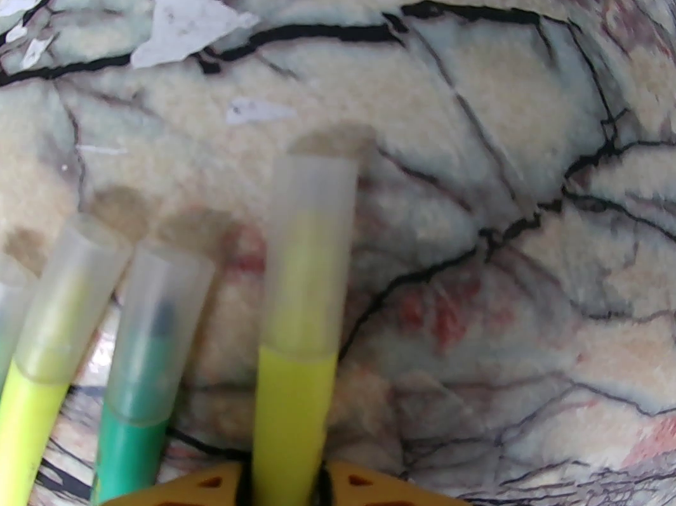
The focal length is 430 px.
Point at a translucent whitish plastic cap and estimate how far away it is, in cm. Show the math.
Location: (309, 247)
Edges: (299, 355), (317, 156)
Size in pixels = √((317 - 299)² + (355 - 156)²) = 200 px
Physical size ≈ 3.6 cm
Distance = focal length · physical size / size in pixels = 430 · 3.6 / 200 = 7.7 cm
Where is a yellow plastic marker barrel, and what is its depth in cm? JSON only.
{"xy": [292, 406], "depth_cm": 7.6}
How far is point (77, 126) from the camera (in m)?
0.081
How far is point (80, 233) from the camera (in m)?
0.076
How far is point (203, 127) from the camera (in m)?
0.081
